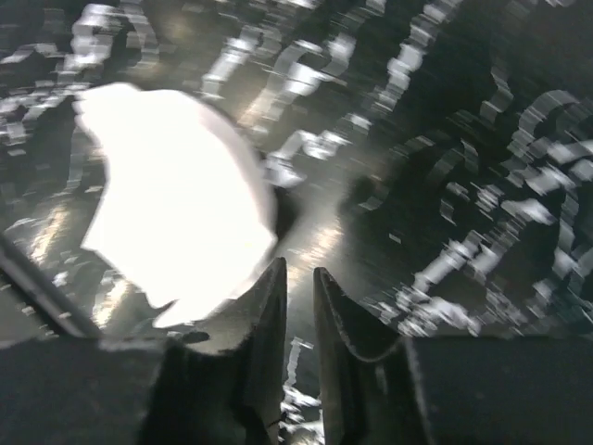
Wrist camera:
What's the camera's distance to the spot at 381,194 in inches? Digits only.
9.0
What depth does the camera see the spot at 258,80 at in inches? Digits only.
9.3
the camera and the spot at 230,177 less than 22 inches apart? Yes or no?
Yes.
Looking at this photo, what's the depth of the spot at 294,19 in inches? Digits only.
8.8
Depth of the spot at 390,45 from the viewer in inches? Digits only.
8.4
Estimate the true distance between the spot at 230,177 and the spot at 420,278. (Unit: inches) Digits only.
5.4
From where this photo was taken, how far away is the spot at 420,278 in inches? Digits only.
9.1
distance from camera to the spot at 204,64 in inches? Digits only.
9.5
